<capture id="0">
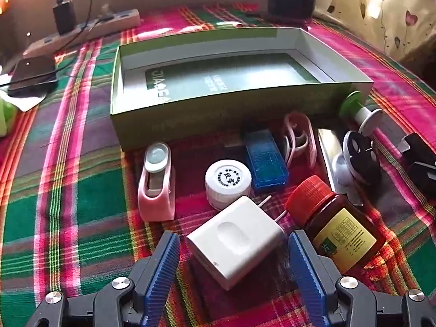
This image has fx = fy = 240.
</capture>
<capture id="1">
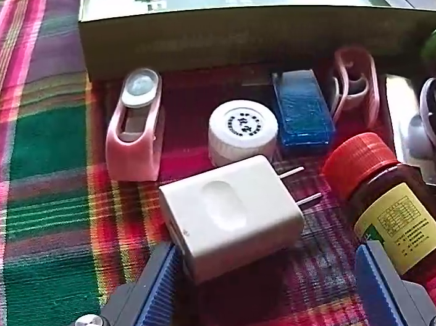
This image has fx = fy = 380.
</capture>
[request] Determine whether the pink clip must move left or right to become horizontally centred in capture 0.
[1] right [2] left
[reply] 2
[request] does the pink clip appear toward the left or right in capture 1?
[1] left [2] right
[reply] 1
